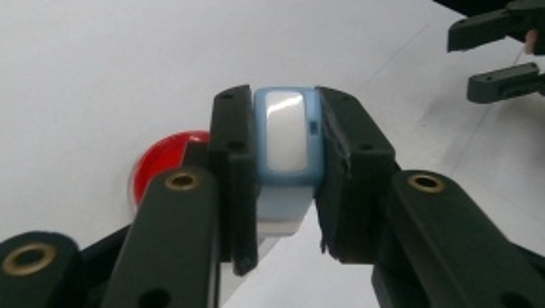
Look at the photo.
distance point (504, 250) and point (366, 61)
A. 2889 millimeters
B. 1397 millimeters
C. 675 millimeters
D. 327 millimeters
D
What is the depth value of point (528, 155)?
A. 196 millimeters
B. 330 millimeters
B
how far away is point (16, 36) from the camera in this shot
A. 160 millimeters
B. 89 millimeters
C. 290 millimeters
C
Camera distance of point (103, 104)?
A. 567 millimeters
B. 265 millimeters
B
